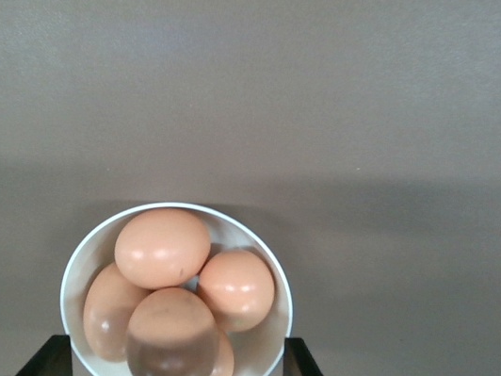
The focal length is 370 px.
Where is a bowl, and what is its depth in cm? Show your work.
Location: (260, 345)
Edge pixels: (60, 306), (292, 306)
Apparent size = 292 - 60 = 232 px
Physical size ≈ 12.2 cm
Distance from the camera = focal length · physical size / apparent size = 370 · 12.2 / 232 = 19.5 cm
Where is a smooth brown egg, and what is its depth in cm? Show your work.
Location: (171, 329)
Edge pixels: (127, 343), (218, 343)
Apparent size = 218 - 127 = 91 px
Physical size ≈ 4.1 cm
Distance from the camera = focal length · physical size / apparent size = 370 · 4.1 / 91 = 16.7 cm
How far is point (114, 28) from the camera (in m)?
0.196
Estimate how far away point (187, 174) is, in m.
0.215
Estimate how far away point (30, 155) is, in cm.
21.6
